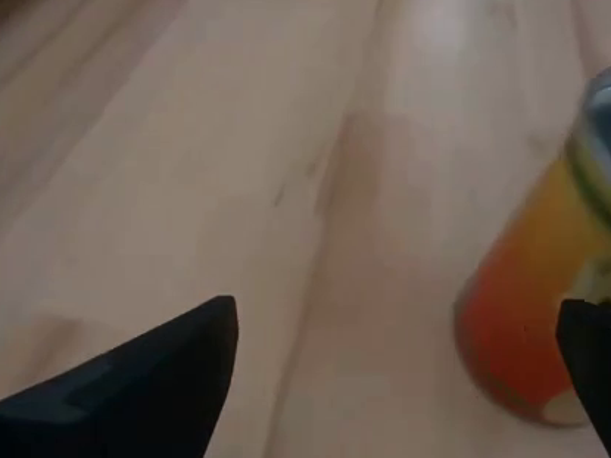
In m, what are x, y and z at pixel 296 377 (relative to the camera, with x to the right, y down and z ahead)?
(-0.003, 0.051, 0.163)

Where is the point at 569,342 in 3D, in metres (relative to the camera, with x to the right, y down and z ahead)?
(0.058, 0.025, 0.098)

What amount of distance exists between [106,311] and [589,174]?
158mm

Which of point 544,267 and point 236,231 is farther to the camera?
point 236,231

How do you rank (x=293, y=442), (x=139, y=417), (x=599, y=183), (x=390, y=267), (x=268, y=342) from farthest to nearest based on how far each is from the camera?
(x=390, y=267)
(x=268, y=342)
(x=293, y=442)
(x=599, y=183)
(x=139, y=417)

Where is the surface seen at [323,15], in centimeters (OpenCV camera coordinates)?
(1.2, -13.4, 30.3)

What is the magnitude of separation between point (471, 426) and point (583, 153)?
0.10 m

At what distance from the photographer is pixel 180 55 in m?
0.27

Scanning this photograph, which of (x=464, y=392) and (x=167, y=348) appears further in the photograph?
(x=464, y=392)

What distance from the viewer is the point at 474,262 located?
0.20m

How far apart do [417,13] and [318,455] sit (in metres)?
0.28

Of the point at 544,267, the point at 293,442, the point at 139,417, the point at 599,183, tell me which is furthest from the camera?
the point at 293,442

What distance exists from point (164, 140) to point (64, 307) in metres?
0.09

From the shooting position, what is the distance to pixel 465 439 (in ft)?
0.50

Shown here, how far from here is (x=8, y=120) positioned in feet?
0.75

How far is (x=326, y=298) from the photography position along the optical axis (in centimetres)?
18.2

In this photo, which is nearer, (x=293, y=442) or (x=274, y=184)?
(x=293, y=442)

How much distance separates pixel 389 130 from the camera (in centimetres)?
24.2

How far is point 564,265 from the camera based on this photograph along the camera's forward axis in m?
0.11

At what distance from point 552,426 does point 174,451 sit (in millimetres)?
137

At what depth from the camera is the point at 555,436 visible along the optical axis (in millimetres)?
153

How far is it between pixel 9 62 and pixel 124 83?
0.06 metres

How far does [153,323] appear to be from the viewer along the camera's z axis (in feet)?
0.57
